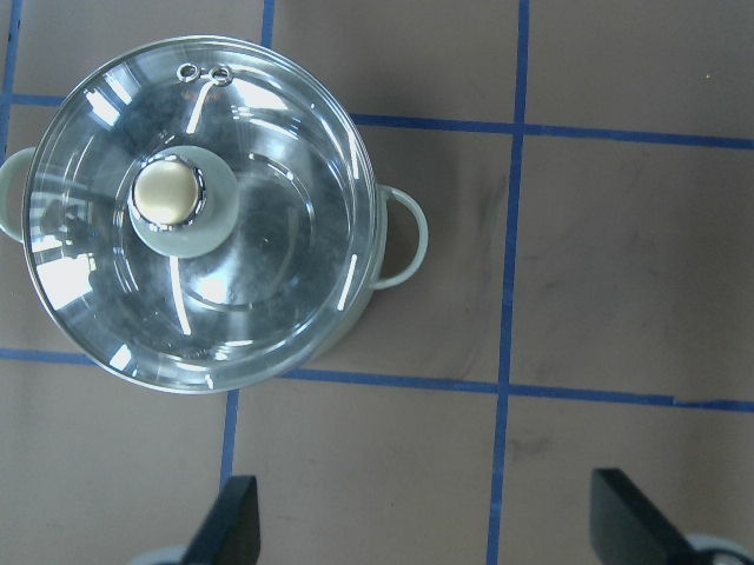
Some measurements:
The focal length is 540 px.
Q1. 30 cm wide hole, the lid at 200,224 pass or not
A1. yes

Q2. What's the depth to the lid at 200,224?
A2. Looks like 12.6 in.

